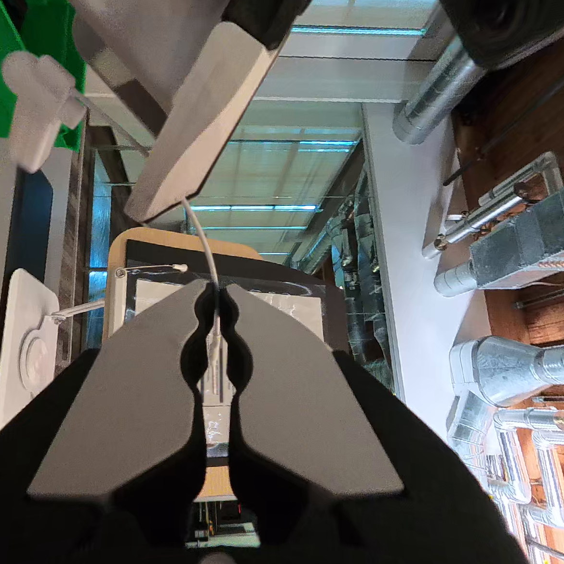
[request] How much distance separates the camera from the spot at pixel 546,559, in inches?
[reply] 102.8
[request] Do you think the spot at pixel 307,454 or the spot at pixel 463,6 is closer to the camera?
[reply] spot at pixel 307,454
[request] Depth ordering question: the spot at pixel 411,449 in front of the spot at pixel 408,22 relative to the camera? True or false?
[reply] True
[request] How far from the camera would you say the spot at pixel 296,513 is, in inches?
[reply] 2.6
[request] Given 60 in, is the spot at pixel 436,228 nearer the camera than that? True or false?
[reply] False
